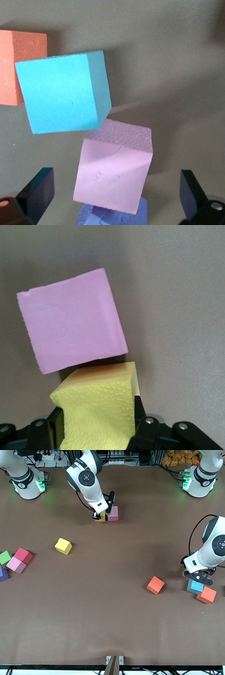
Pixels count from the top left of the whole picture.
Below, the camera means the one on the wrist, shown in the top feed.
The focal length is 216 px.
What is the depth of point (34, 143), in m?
0.251
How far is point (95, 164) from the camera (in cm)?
18.5
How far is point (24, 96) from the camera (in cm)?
17.3
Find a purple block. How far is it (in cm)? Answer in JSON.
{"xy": [112, 217], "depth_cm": 21.0}
